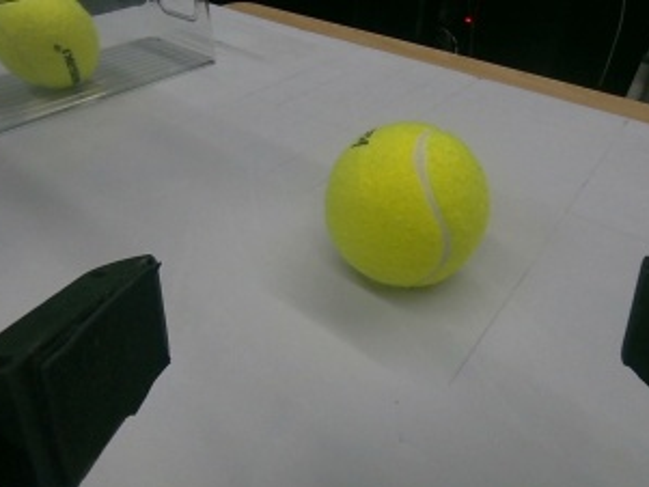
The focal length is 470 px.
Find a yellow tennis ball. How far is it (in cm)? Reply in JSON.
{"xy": [406, 205], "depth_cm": 16.1}
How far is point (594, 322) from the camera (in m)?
0.193
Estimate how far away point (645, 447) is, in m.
0.152
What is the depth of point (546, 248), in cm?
22.6
